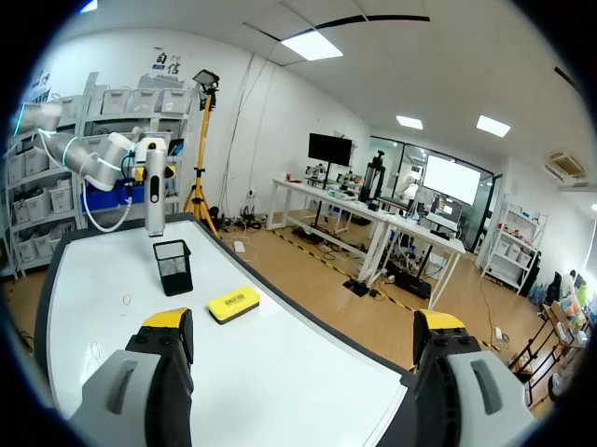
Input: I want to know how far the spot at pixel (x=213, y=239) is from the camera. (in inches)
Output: 24.6 inches or so.
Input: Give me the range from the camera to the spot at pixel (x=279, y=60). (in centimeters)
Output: Somewhere near 227.1 centimeters.
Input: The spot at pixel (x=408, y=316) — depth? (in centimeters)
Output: It's roughly 151.8 centimeters from the lens.
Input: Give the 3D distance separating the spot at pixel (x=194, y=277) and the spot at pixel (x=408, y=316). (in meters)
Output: Looks like 1.802 meters.
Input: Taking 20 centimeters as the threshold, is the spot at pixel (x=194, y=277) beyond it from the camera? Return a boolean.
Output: True
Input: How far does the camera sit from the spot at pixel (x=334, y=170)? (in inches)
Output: It's about 153.4 inches away.
